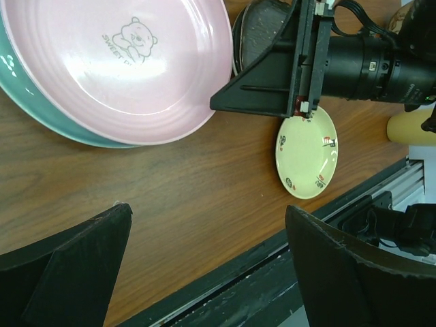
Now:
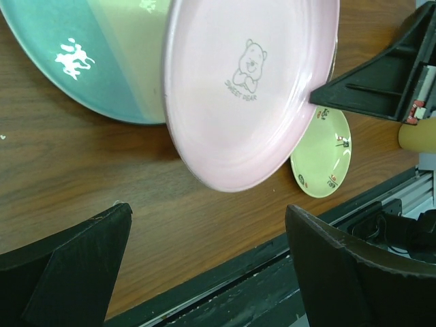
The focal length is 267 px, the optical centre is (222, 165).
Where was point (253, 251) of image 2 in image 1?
[245, 254]
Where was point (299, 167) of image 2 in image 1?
[286, 170]
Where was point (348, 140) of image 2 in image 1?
[334, 140]
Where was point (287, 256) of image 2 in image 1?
[279, 256]
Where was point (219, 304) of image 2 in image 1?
[213, 307]
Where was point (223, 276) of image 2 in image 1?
[216, 280]
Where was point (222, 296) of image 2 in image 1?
[216, 299]
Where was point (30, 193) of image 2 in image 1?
[24, 221]
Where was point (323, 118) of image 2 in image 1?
[308, 120]
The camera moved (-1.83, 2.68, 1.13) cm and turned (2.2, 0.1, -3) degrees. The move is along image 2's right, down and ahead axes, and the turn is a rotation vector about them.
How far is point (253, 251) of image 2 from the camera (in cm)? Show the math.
Same point in image 1: (245, 254)
Lens distortion: small
With the camera's turn undone = (245, 254) rotated by (-2.2, -0.1, 3) degrees = (240, 267)
Disparity in y = 267 - 251 = 16 px
Pixels from centre = 267 - 165 = 102 px
Depth = (focal length * move down - pixels from centre * move ahead) / disparity = (267 * 2.68 - 102 * 1.13) / 16 = (715.56 - 115.26) / 16 = 600.3 / 16 = 37.5 cm
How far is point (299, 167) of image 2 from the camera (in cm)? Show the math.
Same point in image 1: (286, 170)
Lens distortion: small
With the camera's turn undone = (286, 170) rotated by (-2.2, -0.1, 3) degrees = (285, 184)
Disparity in y = 184 - 167 = 17 px
Pixels from centre = 184 - 165 = 19 px
Depth = (focal length * move down - pixels from centre * move ahead) / disparity = (267 * 2.68 - 19 * 1.13) / 17 = (715.56 - 21.47) / 17 = 694.09 / 17 = 40.8 cm
